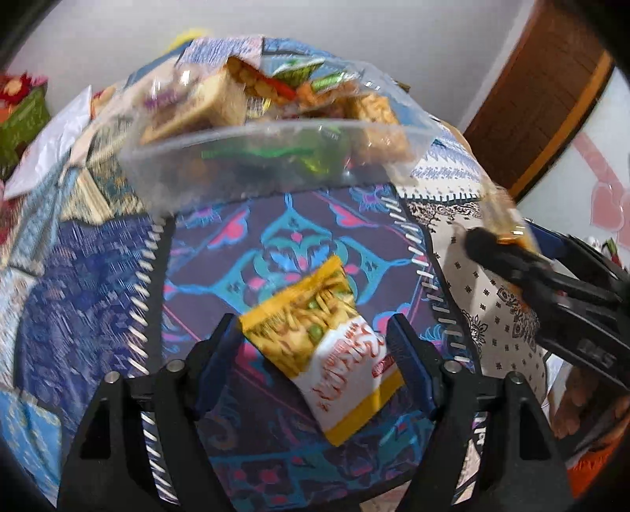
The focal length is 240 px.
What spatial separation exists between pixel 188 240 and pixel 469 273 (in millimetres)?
234

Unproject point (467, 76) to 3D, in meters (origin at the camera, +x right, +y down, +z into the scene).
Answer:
(1.195, -1.398, 1.227)

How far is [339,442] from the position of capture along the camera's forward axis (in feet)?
0.331

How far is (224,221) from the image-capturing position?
0.175 metres

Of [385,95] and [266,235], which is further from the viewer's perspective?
[385,95]

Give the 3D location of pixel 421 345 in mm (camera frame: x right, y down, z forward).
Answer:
(42, 36, 84)

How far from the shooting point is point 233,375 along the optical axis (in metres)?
0.116

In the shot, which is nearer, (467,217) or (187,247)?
(187,247)

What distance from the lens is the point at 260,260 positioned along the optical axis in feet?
0.523

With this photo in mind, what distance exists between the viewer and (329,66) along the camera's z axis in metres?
0.233

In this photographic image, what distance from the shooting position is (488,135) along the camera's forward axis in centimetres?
144.6

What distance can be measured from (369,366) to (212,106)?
0.595 ft

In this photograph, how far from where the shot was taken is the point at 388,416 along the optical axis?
11.4 cm

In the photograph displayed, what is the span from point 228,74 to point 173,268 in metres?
0.154

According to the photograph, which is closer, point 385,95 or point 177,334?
point 177,334

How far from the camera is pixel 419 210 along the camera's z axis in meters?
0.215

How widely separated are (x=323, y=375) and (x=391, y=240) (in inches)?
4.62

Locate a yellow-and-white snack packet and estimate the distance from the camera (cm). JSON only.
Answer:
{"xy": [330, 347], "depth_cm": 12.1}

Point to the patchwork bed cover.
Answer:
(98, 284)
